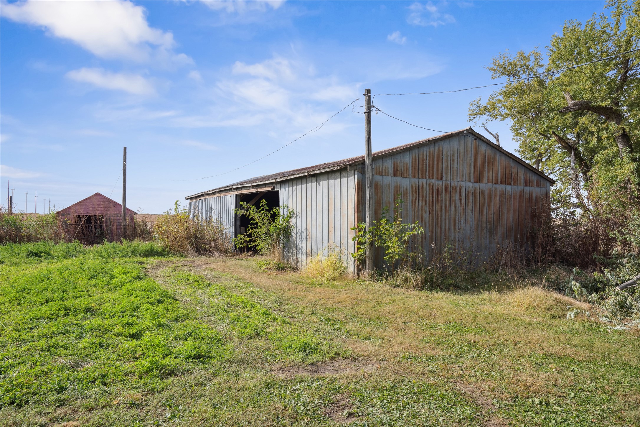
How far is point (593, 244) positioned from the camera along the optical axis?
10.0 metres

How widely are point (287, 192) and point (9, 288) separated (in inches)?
279

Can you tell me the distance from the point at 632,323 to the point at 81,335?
310 inches

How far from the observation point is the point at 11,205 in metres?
18.7

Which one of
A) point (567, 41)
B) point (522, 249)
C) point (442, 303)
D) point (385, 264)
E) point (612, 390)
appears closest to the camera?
point (612, 390)

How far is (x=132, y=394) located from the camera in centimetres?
329

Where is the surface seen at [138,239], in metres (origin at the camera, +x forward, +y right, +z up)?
(17.61, -8.49, -1.21)

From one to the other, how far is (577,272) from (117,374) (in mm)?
8809

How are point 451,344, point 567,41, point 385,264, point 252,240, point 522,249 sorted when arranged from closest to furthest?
point 451,344, point 385,264, point 522,249, point 252,240, point 567,41

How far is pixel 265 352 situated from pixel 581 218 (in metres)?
10.1

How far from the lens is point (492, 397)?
3.45 m

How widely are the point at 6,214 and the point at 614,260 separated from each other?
2191 centimetres

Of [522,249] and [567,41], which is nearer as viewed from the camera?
[522,249]

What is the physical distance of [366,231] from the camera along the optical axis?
8805mm

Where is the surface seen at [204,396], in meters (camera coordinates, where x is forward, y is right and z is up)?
(3.31, -1.02, -1.61)

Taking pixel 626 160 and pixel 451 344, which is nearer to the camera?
pixel 451 344

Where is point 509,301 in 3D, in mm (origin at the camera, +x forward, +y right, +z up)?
(7102, 3571, -1661)

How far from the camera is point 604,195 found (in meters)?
10.4

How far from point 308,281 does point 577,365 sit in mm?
5509

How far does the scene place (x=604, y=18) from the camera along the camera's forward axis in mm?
18719

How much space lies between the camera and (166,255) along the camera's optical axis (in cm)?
1389

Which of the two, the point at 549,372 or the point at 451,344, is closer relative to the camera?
the point at 549,372

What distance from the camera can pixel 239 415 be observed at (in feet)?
9.89
